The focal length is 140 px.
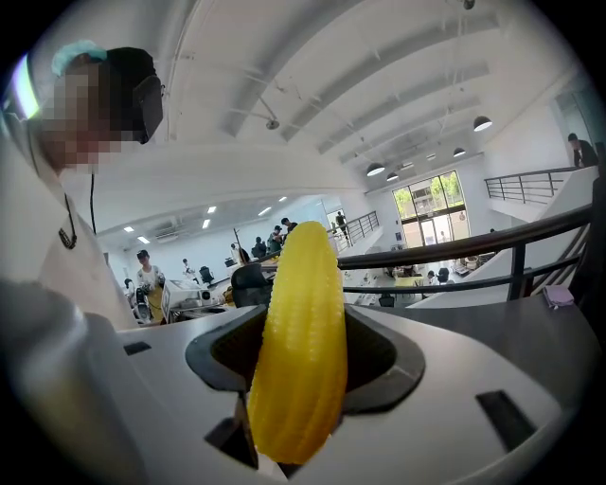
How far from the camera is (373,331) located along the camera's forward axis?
58 millimetres

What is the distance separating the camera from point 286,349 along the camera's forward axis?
64 mm

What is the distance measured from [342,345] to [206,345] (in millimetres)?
70

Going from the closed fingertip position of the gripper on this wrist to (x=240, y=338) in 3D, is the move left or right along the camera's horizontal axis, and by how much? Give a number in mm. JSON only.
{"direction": "left", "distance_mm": 24}

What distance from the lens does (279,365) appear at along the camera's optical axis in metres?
0.062

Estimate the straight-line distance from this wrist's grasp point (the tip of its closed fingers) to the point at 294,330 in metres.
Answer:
0.038

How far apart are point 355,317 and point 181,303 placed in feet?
1.007

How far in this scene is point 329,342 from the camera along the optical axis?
69 millimetres

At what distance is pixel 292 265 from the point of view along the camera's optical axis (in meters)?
0.094

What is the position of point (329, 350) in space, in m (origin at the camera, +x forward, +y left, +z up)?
(0.067, -0.015, -0.059)

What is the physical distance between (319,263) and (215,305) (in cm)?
28.3

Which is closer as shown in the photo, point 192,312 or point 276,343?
point 276,343

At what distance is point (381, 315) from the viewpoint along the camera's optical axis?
0.067 m

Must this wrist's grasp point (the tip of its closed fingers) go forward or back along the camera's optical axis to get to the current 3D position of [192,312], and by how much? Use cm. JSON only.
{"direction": "forward", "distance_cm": 9.9}

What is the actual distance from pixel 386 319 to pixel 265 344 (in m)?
0.067

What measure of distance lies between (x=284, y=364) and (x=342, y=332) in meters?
0.037

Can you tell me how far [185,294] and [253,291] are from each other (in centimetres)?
94.2

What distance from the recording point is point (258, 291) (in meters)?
1.086

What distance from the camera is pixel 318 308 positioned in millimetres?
77

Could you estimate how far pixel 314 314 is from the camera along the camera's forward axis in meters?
0.075

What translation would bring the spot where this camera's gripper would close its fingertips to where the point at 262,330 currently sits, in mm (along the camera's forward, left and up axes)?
(-31, 17, 1)

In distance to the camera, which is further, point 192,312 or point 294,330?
point 192,312

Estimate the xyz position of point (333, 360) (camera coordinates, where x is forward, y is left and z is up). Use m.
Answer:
(0.065, -0.017, -0.066)

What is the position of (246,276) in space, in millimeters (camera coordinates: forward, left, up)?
(1113, 464, -280)
